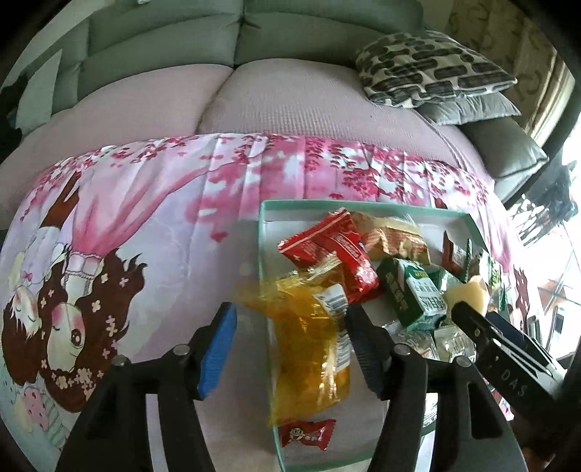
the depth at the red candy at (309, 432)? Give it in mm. 123 mm
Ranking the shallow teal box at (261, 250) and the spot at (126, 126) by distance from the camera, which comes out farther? The spot at (126, 126)
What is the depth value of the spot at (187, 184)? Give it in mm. 235 mm
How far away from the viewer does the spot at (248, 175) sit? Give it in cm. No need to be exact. 25 cm
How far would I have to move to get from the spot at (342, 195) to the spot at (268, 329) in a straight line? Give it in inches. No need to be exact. 7 in
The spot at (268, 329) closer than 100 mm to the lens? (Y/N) N
